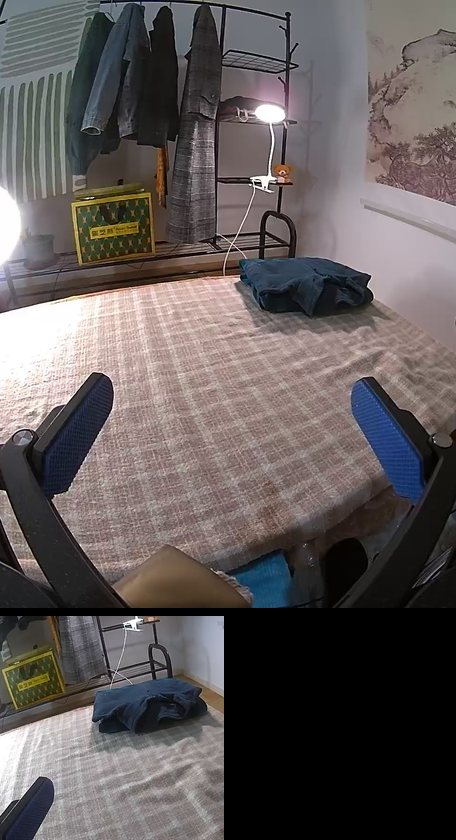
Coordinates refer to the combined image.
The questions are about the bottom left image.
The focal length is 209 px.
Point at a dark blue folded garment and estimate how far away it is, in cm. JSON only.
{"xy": [149, 705], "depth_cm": 56.2}
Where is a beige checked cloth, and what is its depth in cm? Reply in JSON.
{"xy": [136, 787], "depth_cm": 39.4}
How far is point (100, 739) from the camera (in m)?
0.570
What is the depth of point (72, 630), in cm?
96.9
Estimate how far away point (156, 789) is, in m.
0.383
